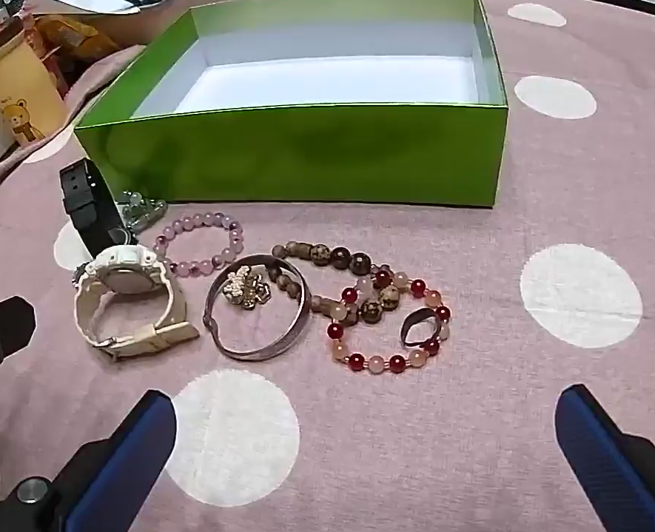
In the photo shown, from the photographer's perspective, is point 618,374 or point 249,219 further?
point 249,219

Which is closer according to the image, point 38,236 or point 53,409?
point 53,409

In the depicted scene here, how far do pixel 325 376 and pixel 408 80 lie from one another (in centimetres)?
27.0

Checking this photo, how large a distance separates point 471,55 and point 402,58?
65 millimetres

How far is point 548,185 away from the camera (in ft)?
0.894

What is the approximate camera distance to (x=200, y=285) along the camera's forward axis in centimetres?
26.4

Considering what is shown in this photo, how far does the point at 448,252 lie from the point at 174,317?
6.13 inches

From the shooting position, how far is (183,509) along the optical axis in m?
0.184

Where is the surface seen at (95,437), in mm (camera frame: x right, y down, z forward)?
(-127, 92, 211)

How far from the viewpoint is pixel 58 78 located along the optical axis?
1.552ft

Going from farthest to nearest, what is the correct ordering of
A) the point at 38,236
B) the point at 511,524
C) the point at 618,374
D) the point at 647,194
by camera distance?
the point at 38,236, the point at 647,194, the point at 618,374, the point at 511,524

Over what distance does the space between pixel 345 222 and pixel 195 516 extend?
185mm

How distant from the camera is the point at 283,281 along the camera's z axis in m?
0.249

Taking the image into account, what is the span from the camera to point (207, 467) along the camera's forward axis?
19.6cm

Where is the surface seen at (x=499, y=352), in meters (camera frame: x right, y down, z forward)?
(0.083, 0.043, 0.209)

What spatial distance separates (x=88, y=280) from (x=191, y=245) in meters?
0.072

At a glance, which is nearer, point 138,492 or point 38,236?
point 138,492

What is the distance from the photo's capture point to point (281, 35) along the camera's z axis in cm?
39.7

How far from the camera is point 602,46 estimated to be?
38.7cm

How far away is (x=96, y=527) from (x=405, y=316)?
18.5 cm

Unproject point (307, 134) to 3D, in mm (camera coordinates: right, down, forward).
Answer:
(-12, -73, 245)

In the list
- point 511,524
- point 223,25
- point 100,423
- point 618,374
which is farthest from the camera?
point 223,25

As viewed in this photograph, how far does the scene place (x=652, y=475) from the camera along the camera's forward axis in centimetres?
6.3
